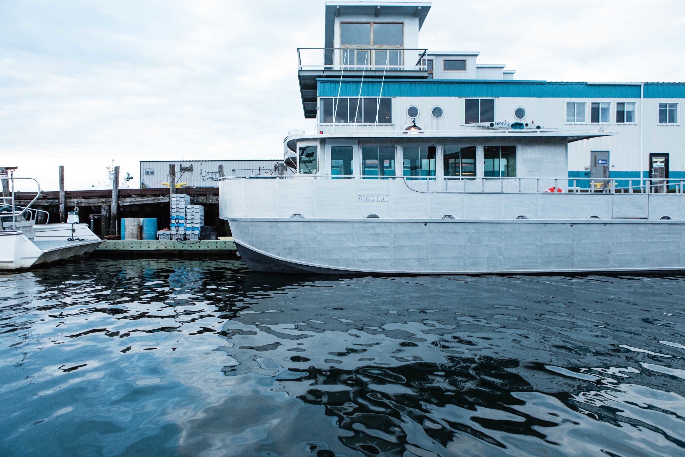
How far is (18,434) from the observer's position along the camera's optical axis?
2.92 m

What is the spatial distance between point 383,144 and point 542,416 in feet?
26.0

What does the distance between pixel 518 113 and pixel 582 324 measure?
963cm

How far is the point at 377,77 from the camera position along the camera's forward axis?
1560cm

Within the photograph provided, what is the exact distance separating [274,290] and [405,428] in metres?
5.32

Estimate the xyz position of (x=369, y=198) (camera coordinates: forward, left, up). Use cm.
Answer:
(931, -64, 71)

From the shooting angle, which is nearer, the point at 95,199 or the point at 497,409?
the point at 497,409

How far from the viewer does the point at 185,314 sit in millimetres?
6270

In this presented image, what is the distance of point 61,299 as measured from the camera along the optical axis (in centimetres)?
732

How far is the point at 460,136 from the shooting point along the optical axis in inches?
378

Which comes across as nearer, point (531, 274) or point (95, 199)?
point (531, 274)

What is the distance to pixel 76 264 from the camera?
1272 centimetres

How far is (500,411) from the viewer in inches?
126

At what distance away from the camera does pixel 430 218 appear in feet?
30.5

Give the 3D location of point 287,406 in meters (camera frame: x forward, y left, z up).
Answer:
(3.29, 0.46, -1.49)

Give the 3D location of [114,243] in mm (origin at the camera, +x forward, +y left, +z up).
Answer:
(14953, 8666, -563)

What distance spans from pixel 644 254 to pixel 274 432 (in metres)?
10.4

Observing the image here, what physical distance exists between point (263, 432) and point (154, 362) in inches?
77.2

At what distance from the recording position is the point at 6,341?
4898mm

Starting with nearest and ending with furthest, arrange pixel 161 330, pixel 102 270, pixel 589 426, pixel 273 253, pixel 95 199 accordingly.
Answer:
1. pixel 589 426
2. pixel 161 330
3. pixel 273 253
4. pixel 102 270
5. pixel 95 199

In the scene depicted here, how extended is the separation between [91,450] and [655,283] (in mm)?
10170

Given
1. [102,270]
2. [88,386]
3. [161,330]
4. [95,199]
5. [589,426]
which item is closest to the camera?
[589,426]
